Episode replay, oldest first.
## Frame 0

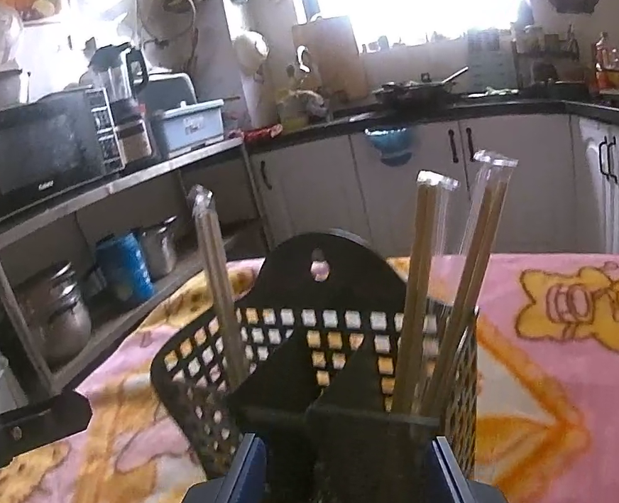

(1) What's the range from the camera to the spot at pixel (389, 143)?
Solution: about 152 centimeters
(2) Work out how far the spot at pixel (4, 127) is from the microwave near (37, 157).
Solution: about 13 centimeters
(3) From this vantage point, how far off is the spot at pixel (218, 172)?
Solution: about 186 centimeters
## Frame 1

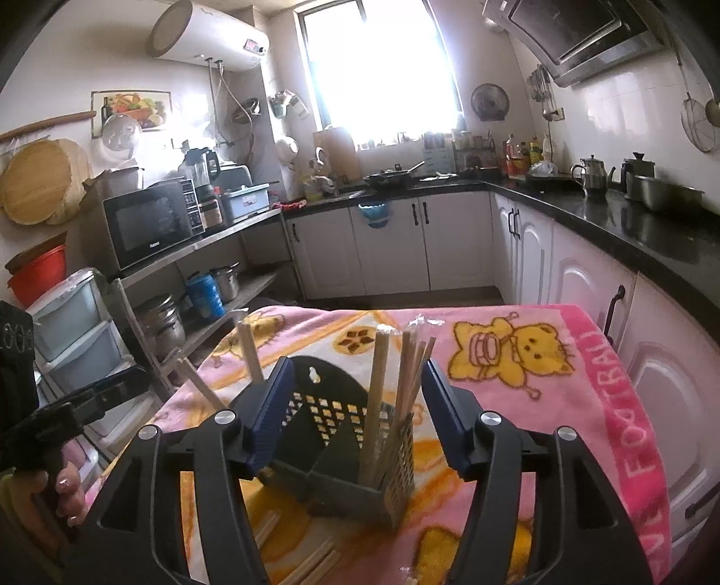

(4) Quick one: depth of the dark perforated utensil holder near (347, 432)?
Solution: about 23 centimeters
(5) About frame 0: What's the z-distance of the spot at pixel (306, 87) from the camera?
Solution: about 199 centimeters
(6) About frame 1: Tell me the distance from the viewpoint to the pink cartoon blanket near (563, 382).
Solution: about 30 centimeters
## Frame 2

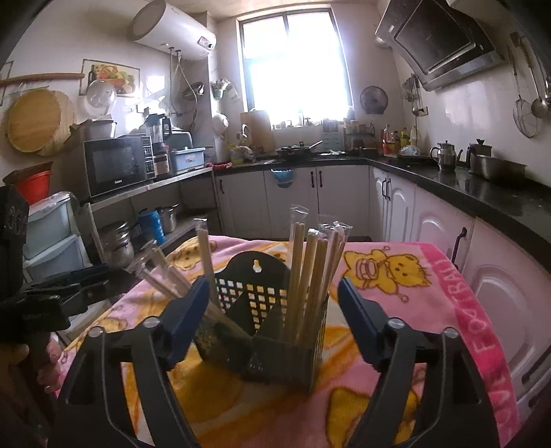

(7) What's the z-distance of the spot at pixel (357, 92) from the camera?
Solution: about 169 centimeters
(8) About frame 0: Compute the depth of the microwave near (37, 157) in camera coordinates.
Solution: about 92 centimeters
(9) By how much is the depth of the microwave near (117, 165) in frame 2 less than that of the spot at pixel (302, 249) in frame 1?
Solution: 97 centimeters
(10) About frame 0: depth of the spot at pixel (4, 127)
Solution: about 82 centimeters
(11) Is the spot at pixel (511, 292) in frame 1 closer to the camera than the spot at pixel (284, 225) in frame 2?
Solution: yep
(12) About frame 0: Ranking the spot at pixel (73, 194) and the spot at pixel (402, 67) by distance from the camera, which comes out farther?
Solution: the spot at pixel (402, 67)
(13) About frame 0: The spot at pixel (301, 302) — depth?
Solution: about 26 centimeters
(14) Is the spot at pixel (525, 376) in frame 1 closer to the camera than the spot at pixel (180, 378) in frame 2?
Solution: nope
